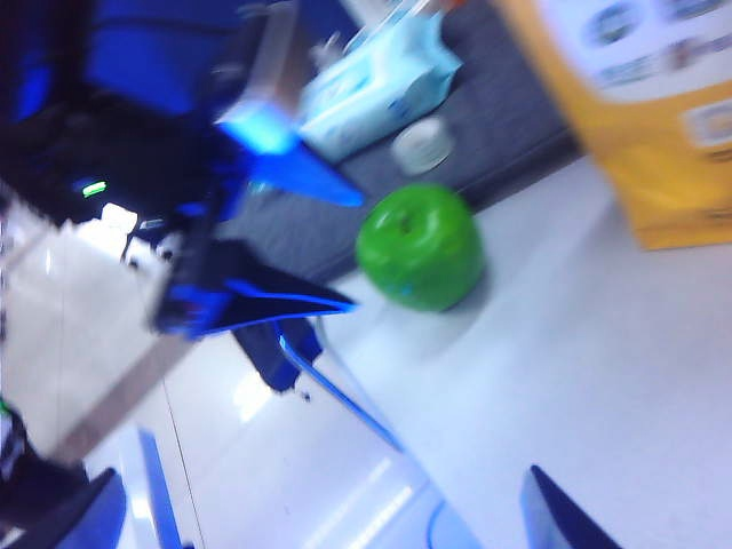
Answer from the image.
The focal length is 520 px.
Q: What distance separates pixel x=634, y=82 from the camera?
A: 19.9 cm
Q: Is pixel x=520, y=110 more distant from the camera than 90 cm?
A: No
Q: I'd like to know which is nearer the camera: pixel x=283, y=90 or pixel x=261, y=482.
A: Pixel x=283, y=90
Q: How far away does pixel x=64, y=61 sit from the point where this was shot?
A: 21.8 cm
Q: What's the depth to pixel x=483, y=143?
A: 39.5 cm
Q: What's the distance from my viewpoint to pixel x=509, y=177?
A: 37.5 cm
